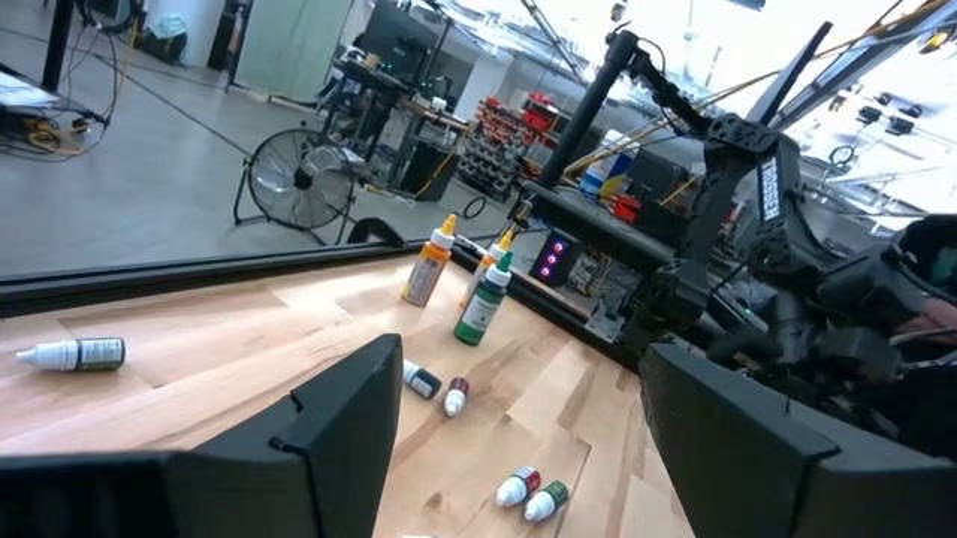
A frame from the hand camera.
Query: In image coordinates where x increases rightward, what sign, negative or positive, does the horizontal displacement from the white cap at (x=453, y=396) to the small bottle at (x=87, y=353) have?
Result: negative
Query: Camera's-eye view: which sideways move, left or right, would carry the gripper clear of the small bottle at (x=87, y=353)?
Result: right
Query: With a depth crop keeping only points farther than some threshold, which of the small bottle at (x=87, y=353) or the white cap at (x=453, y=396) could be kept while the other is removed?
Result: the white cap
